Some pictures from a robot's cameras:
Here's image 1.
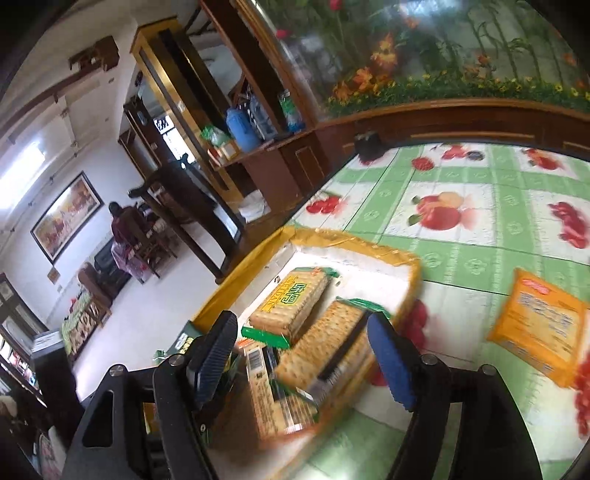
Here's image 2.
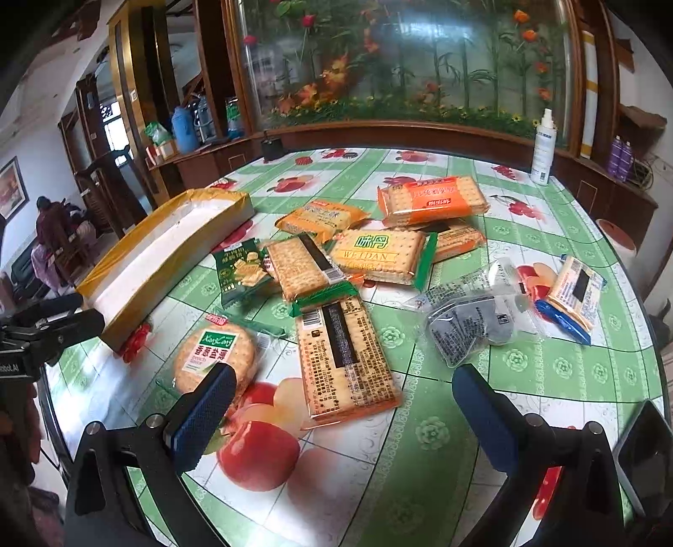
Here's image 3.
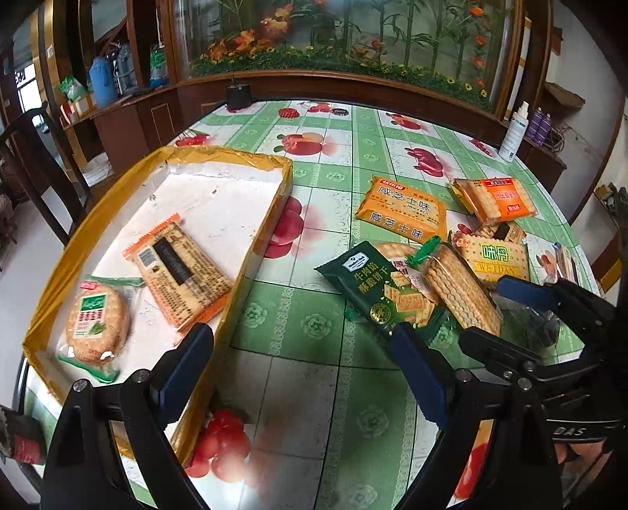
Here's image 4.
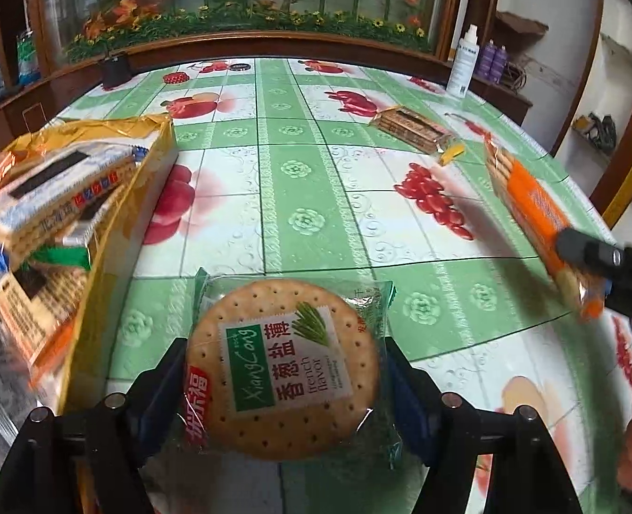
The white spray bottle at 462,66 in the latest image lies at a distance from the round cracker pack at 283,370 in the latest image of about 64.2 centimeters.
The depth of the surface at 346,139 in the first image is 116.1 centimeters.
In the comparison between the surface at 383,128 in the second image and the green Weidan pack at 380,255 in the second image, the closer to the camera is the green Weidan pack at 380,255 in the second image.
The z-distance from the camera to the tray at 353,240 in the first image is 22.9 centimeters.
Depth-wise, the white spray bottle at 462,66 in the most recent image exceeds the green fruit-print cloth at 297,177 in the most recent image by 23.5 centimeters.
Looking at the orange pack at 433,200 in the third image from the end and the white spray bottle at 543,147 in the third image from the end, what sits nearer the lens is the orange pack.
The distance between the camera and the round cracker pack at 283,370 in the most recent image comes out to 9.6 centimeters.
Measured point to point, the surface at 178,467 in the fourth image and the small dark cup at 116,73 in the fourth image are 57.0 centimeters apart.
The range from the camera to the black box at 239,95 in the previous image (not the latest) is 44.0 centimeters.
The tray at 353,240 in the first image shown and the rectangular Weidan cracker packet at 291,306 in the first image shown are 9.2 centimeters apart.
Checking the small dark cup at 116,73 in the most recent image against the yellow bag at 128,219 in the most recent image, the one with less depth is the yellow bag.
